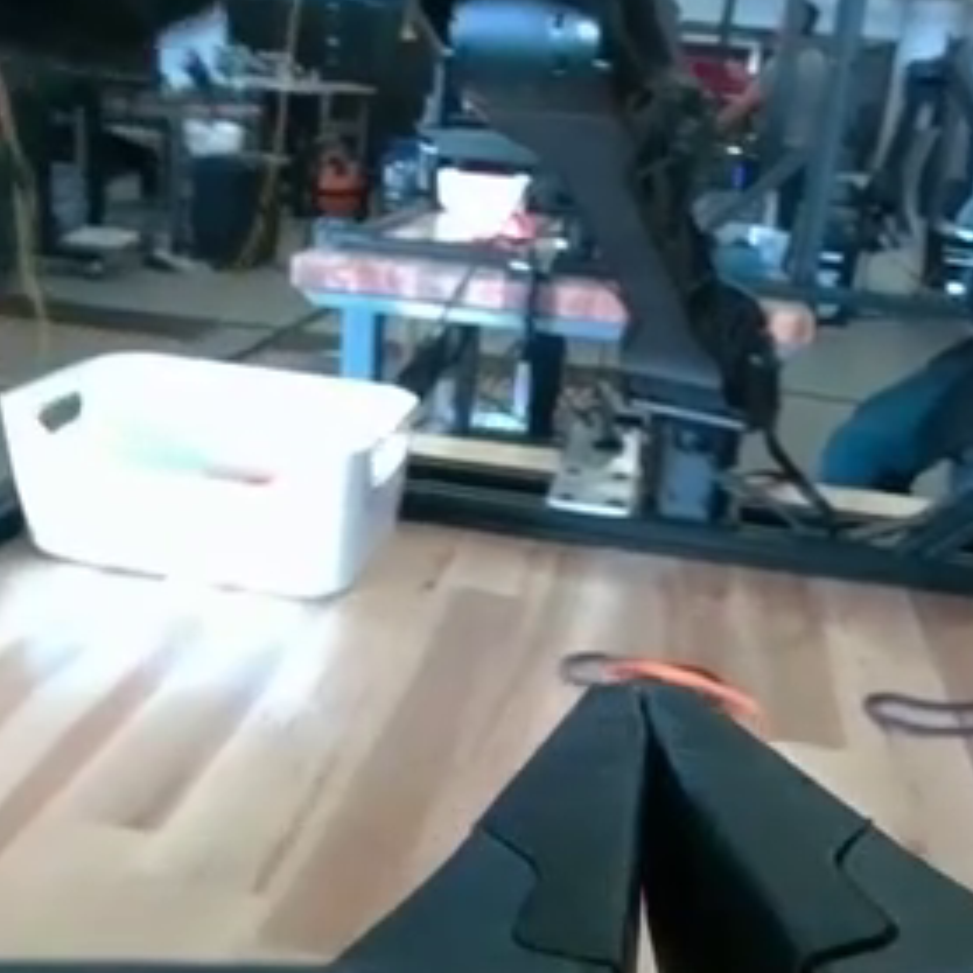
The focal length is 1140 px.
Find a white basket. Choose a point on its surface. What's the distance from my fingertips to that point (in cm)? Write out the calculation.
Where the fingertips would meet: pixel (648, 740), depth: about 11.0 cm
White basket: pixel (267, 519), depth: about 56.8 cm
Forward = object depth - fingertip depth = 56.8 - 11.0 = 45.8 cm
Right of the fingertips: about -14.8 cm
Down from the fingertips: about -3.0 cm
Total distance = sqrt(forward^2 + right^2 + down^2) = sqrt(45.8^2 + (-14.8)^2 + (-3.0)^2) = 48.2 cm
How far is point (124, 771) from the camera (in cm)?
42.9
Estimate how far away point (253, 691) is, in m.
0.494
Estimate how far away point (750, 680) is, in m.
0.545
